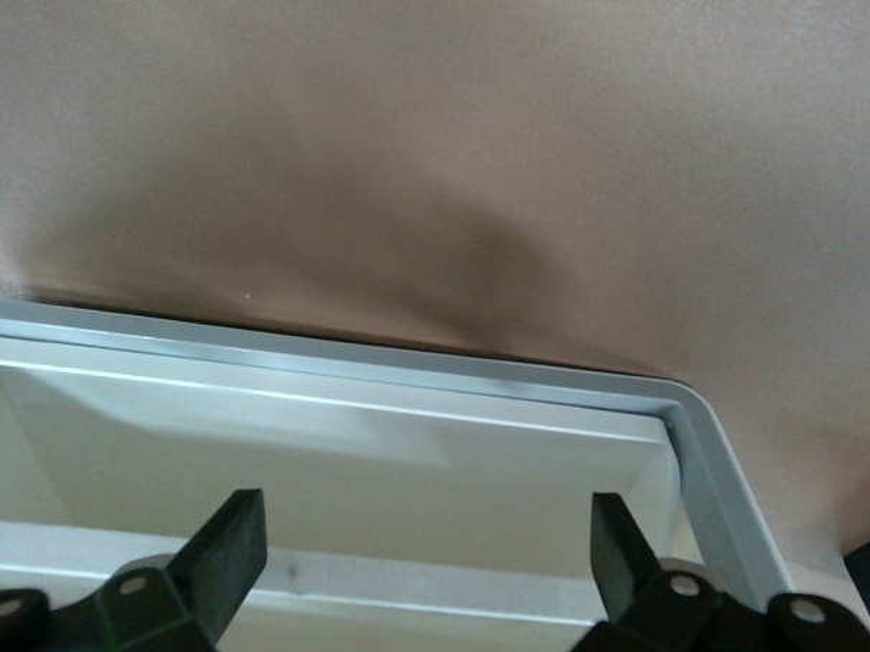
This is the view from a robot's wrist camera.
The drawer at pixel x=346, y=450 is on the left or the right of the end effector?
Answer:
left
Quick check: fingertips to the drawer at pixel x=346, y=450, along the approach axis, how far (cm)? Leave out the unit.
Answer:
5
